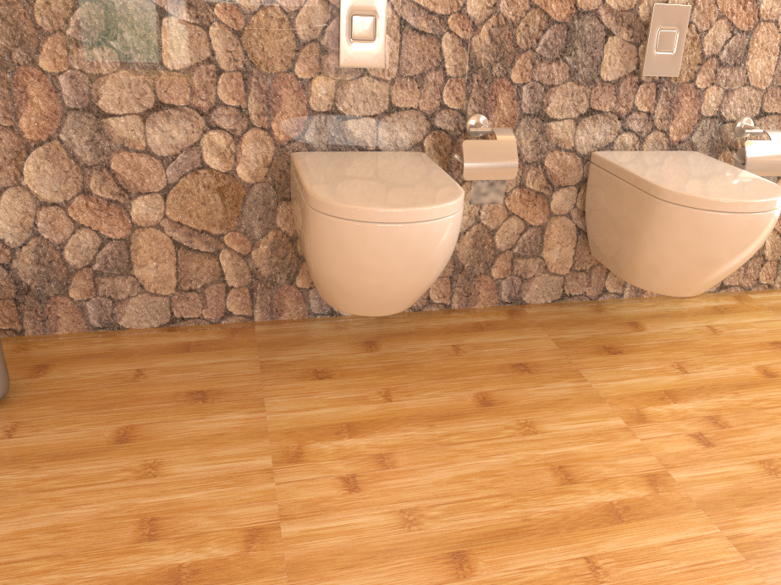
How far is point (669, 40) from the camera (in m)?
2.149
